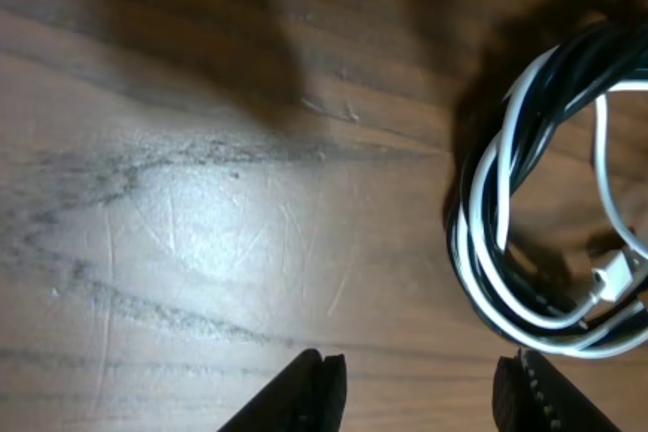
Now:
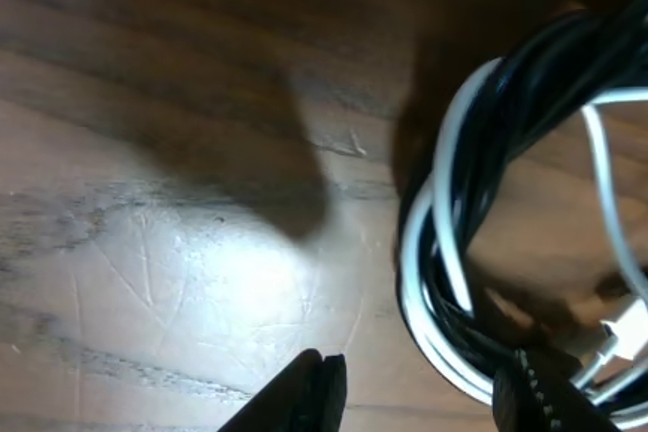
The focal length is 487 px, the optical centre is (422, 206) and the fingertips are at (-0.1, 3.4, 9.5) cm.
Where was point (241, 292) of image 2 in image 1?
[252, 241]
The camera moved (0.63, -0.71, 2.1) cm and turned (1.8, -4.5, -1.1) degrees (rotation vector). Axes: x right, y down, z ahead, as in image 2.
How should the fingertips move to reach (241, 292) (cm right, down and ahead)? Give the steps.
Match in image 1: (252, 241)
Lens distortion: small
Corrected for the turn = (252, 241) rotated by (-1.8, 4.5, 1.1) degrees = (293, 253)
Shift in x = 293 - 241 = 52 px
Pixels from centre = 293 - 422 = -129 px
Depth = (focal length * move right - pixels from centre * move ahead) / shift = (487 * 0.63 - (-129) * 2.1) / 52 = (306.81 - (-270.9)) / 52 = 577.71 / 52 = 11.1 cm
Right of the camera = (x - centre x) * depth / focal length = (241 - 422) * 11.1 / 487 = -4.1 cm
Down from the camera = (y - centre y) * depth / focal length = (292 - 206) * 11.1 / 487 = 2.0 cm
Offset = (right, down, depth) - fingertips = (-4.1, 2.0, 11.1) - (-0.1, 3.4, 9.5) = (-4.0, -1.4, 1.6) cm
Between the fingers? no
